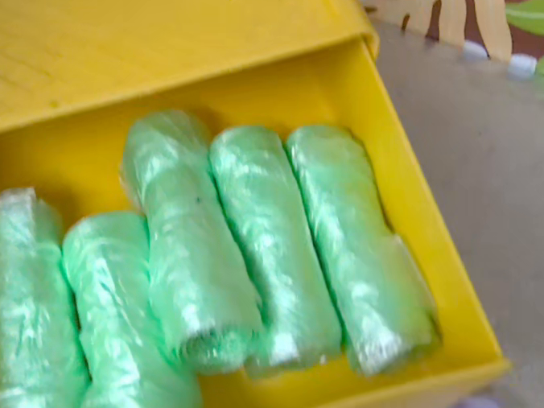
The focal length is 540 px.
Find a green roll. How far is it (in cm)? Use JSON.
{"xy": [249, 162], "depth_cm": 23.2}
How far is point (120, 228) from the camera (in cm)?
22.7
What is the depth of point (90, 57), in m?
0.220
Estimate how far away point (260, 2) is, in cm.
22.9
